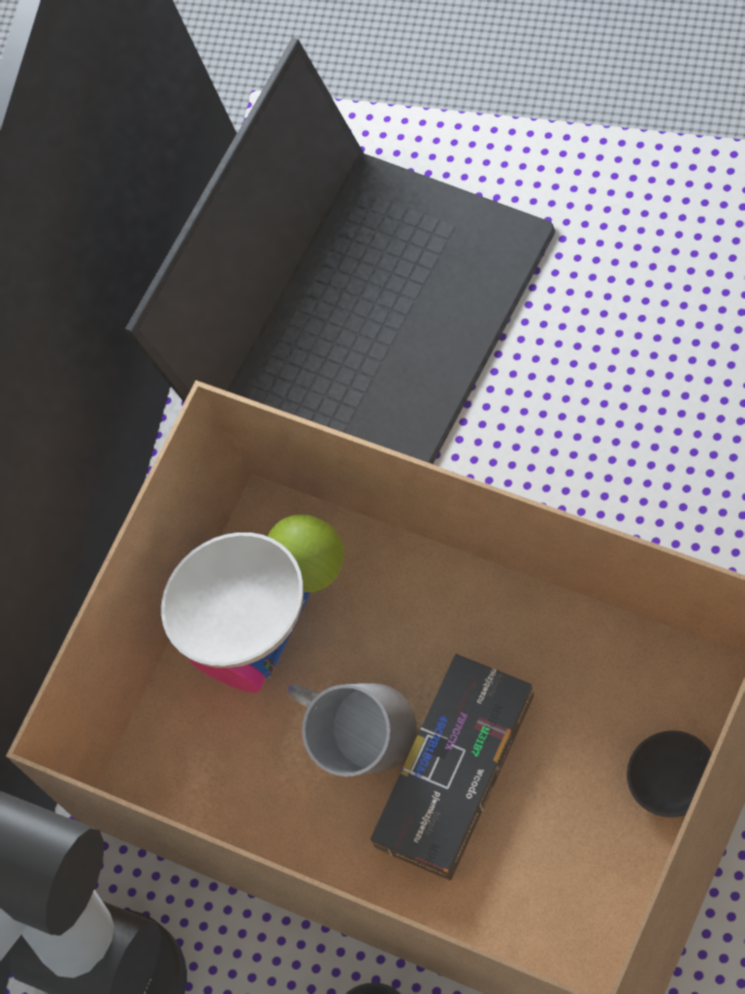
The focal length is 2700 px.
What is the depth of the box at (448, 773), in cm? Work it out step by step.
True size ≈ 20.2 cm
Edges: (409, 862), (495, 670)
Apparent size = √((495 − 409)² + (862 − 670)²) = 210 px
Depth = focal length × true size ÷ apparent size = 2700 × 20.2 ÷ 210 = 259.7 cm
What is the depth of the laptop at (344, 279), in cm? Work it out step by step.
True size ≈ 34.2 cm
Edges: (201, 197), (486, 361)
Apparent size = √((486 − 201)² + (361 − 197)²) = 329 px
Depth = focal length × true size ÷ apparent size = 2700 × 34.2 ÷ 329 = 280.7 cm
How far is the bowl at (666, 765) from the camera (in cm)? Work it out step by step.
True size ≈ 8.3 cm
Edges: (647, 811), (681, 731)
Apparent size = √((681 − 647)² + (811 − 731)²) = 87 px
Depth = focal length × true size ÷ apparent size = 2700 × 8.3 ÷ 87 = 257.6 cm
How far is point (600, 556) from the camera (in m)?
2.51
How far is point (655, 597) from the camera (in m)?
2.55
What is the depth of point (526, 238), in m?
2.80
